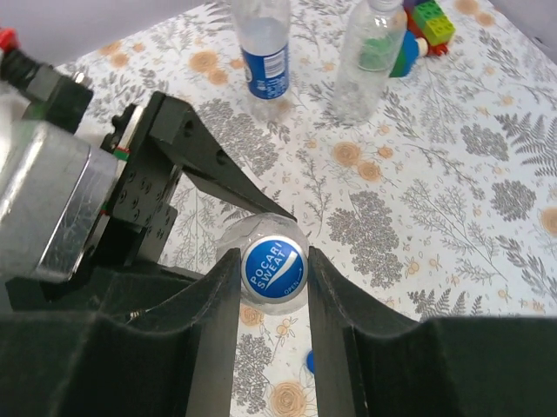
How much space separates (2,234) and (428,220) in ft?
1.489

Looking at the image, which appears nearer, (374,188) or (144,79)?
(374,188)

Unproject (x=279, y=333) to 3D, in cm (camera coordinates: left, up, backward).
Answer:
(-0.1, -14.3, -40.5)

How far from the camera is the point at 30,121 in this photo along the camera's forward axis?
0.301 feet

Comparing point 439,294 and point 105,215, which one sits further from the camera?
point 439,294

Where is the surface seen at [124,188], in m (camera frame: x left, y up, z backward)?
(0.068, 0.010, -0.149)

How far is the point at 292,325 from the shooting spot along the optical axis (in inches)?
2.77

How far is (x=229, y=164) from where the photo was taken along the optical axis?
0.193 metres

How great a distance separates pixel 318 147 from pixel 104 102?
0.342 meters

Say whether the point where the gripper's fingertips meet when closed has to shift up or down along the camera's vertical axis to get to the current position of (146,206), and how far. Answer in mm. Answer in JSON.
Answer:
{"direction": "up", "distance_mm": 22}

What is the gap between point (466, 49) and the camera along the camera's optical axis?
0.541 metres

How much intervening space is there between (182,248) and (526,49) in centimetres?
60.9

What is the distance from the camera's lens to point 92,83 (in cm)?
54.6

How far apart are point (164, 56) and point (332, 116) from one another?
0.973 ft

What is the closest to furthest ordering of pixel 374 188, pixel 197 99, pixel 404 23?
1. pixel 404 23
2. pixel 374 188
3. pixel 197 99

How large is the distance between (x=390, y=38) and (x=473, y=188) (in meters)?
0.238

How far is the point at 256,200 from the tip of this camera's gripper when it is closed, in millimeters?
67

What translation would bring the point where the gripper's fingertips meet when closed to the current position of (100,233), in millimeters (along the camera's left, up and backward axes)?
(79, 10, -3)

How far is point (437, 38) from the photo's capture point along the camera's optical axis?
1.644 feet

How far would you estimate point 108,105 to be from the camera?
0.532 metres

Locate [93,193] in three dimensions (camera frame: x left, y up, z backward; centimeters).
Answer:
(5.4, 0.6, -10.0)

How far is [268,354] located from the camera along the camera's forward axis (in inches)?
15.63

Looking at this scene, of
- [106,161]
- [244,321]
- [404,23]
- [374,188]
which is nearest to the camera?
[244,321]

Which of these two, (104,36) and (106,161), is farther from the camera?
(104,36)

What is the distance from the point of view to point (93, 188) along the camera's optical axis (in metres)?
0.100

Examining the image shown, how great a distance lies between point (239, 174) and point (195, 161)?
34mm

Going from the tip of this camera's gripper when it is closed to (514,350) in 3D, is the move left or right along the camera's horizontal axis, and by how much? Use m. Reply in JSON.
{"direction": "right", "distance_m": 0.026}
